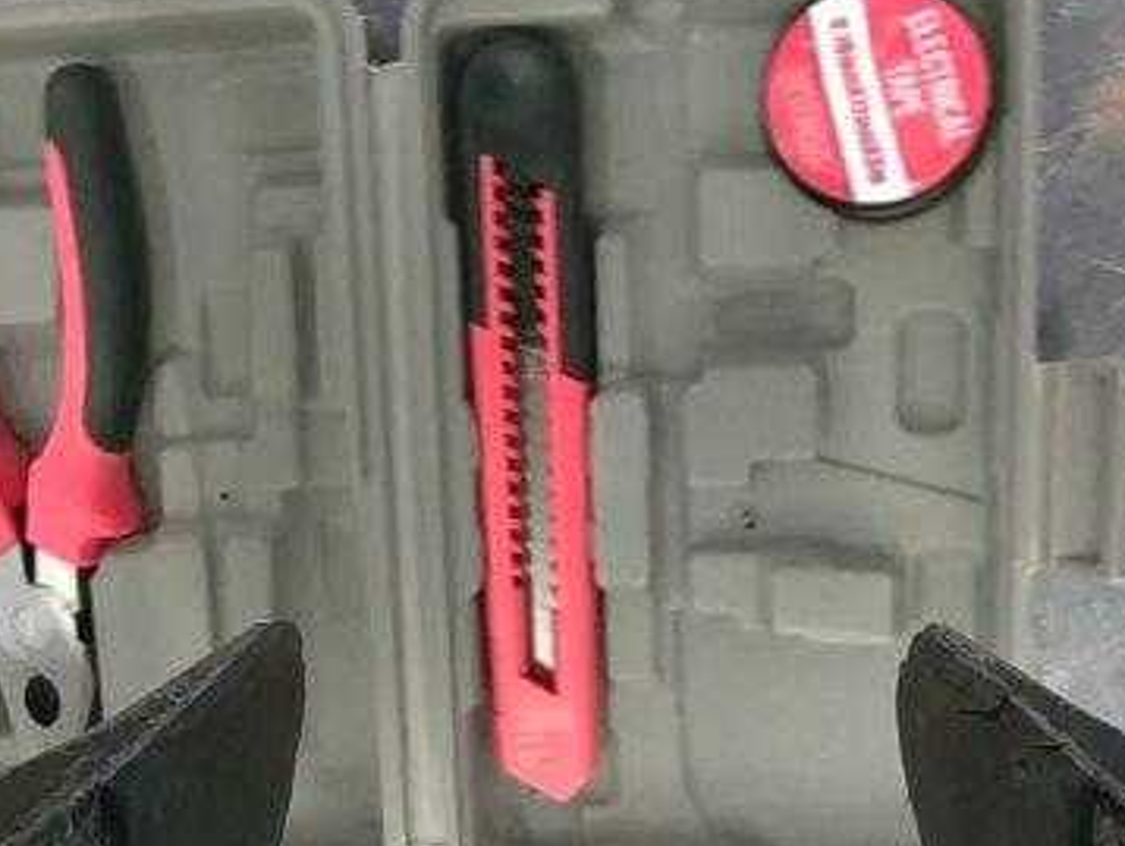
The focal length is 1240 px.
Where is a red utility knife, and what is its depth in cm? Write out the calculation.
Pixel: (516, 130)
Opposite edges: (507, 32), (565, 800)
Size in pixels = sqrt((565 - 507)^2 + (800 - 32)^2) = 770 px
Physical size: about 16.0 cm
Distance = focal length * physical size / size in pixels = 1240 * 16.0 / 770 = 25.8 cm
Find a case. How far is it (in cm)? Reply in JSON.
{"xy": [840, 451], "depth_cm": 25.5}
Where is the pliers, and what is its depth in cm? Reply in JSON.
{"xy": [36, 523], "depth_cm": 26.6}
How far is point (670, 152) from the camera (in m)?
0.255
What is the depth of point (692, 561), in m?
0.258
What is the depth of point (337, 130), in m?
0.243
